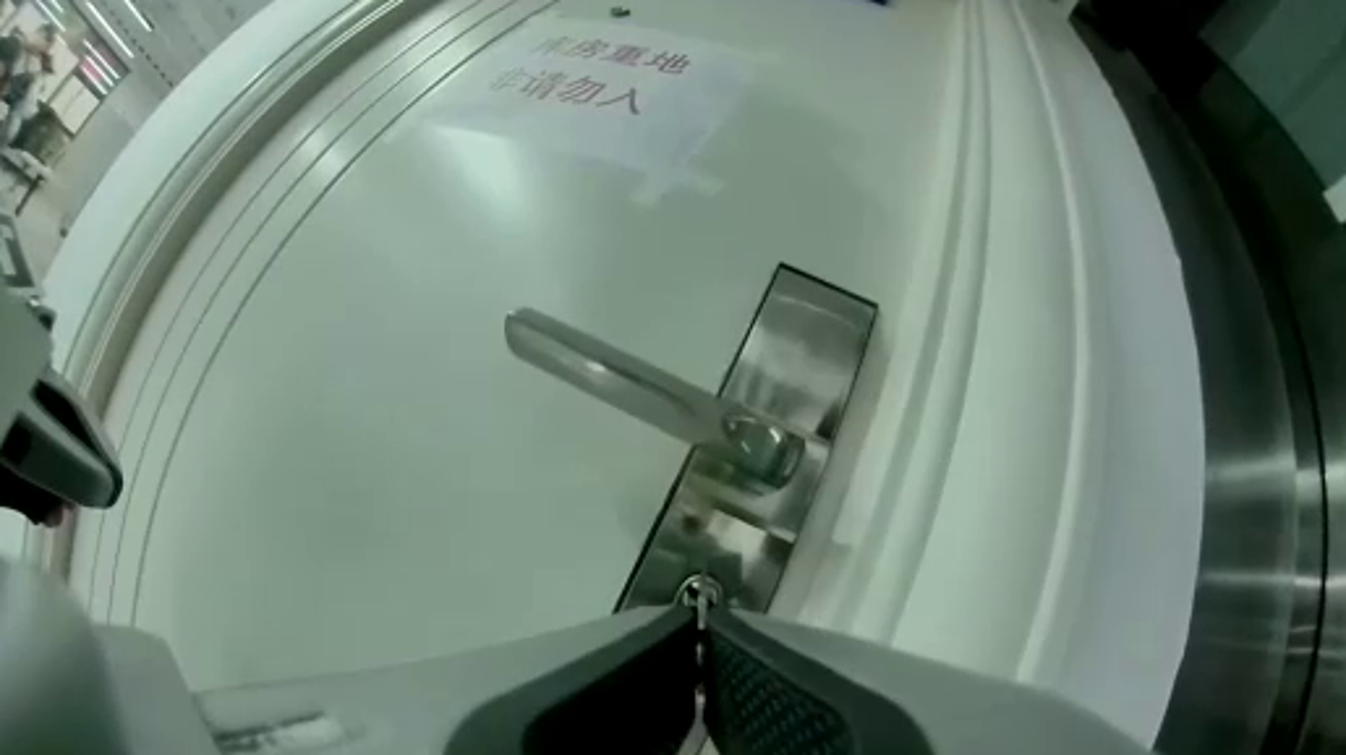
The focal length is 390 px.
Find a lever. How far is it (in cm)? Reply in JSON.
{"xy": [733, 432], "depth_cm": 14.2}
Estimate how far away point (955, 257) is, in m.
0.220
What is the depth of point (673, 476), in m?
0.204
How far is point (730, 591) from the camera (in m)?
0.180
